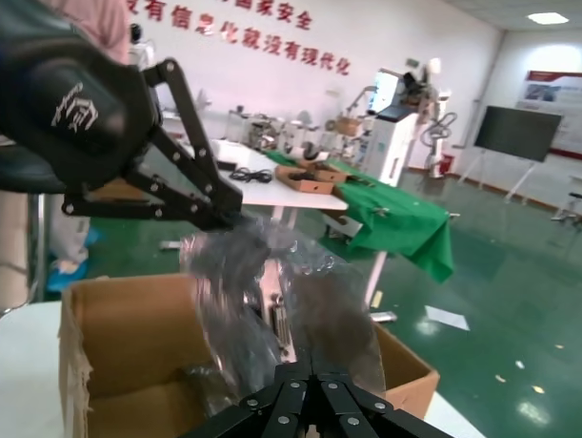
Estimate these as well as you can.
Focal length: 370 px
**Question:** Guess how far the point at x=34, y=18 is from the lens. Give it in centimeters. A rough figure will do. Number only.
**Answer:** 19

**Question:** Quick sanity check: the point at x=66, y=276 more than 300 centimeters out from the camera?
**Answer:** Nope.

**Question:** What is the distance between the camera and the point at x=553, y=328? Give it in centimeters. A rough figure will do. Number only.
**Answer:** 257

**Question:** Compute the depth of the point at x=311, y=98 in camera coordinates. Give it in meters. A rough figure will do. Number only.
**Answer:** 6.35

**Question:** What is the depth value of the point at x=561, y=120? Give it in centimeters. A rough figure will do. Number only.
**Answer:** 595

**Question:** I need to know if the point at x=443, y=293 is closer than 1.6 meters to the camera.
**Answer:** Nope.

